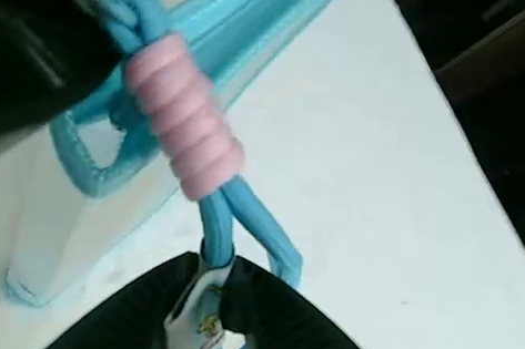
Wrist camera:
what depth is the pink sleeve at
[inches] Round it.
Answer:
4
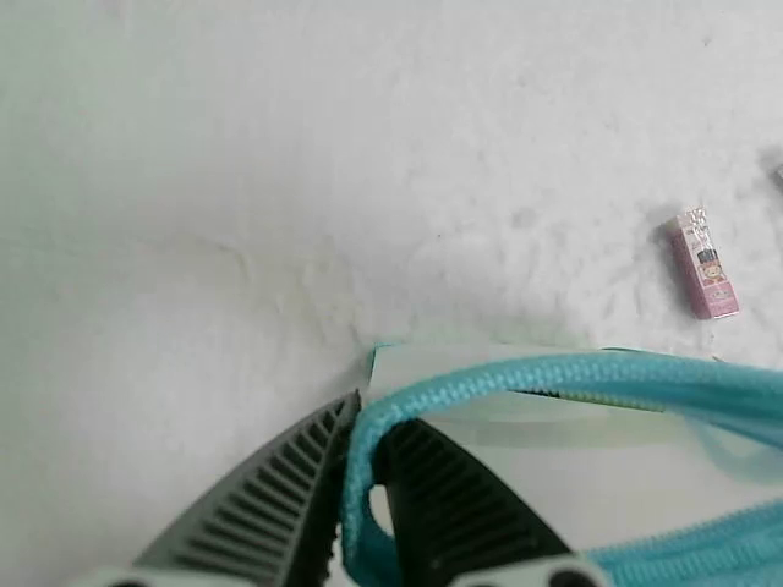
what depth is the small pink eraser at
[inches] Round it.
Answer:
12
